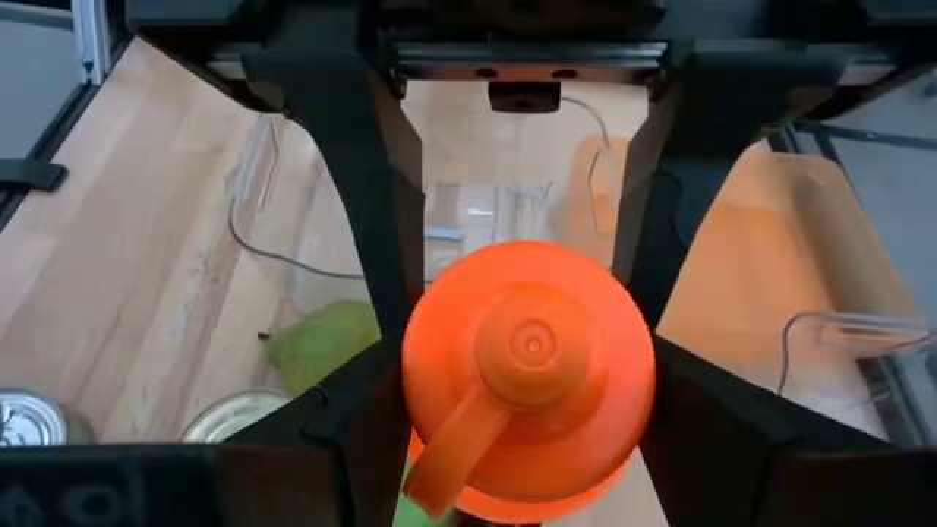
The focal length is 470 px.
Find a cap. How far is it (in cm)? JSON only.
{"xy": [529, 350], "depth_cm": 7.7}
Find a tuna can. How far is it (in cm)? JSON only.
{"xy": [40, 423], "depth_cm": 27.6}
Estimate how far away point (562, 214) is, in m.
0.450
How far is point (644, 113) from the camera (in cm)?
53.9
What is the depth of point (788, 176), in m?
0.492
